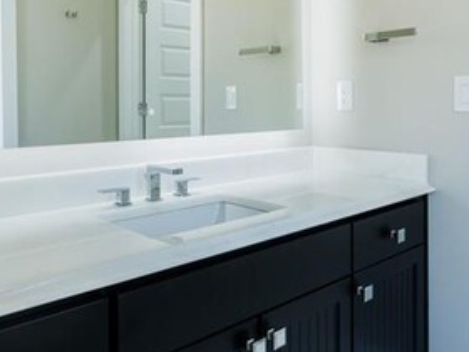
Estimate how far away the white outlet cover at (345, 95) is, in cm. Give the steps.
Edge pixels: (345, 79), (344, 111)
Real size: about 13.3 cm
Apparent size = sqrt((345 - 344)^2 + (111 - 79)^2) = 32 px
Focal length: about 490 px
Distance from the camera = focal length * real size / apparent size = 490 * 13.3 / 32 = 203.7 cm
